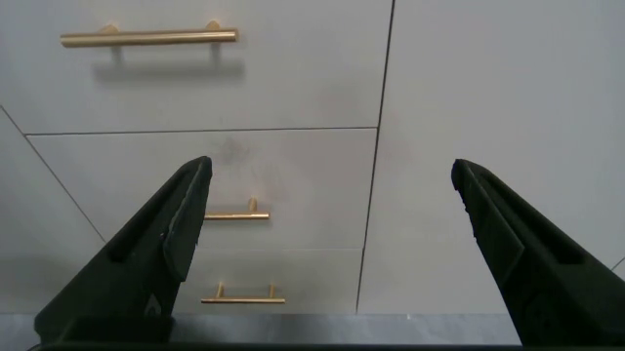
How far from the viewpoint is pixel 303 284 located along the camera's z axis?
558 mm

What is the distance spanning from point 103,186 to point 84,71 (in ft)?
0.514

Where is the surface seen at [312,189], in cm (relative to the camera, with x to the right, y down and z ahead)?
(0.2, 1.8, 39.4)

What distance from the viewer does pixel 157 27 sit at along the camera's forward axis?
0.858 feet

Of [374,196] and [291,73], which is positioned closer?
[291,73]

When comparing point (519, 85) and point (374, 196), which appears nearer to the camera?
point (519, 85)

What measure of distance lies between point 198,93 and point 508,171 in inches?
14.08

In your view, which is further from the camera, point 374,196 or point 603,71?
point 374,196

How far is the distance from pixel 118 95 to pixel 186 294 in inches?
16.38

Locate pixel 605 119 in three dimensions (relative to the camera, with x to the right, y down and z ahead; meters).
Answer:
(0.310, -0.058, 0.334)

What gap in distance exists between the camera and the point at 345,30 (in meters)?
0.265

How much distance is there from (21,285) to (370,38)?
706 mm

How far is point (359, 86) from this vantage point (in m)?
0.300

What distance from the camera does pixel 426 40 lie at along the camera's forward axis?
10.70 inches

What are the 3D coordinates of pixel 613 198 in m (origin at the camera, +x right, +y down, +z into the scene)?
(0.404, 0.031, 0.424)

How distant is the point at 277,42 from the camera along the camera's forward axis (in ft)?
0.889

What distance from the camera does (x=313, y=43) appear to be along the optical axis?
0.272 meters

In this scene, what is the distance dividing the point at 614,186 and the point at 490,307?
1.177 feet

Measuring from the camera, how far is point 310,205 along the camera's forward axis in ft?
1.357

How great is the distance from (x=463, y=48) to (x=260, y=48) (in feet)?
0.576

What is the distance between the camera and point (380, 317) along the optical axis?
0.698m
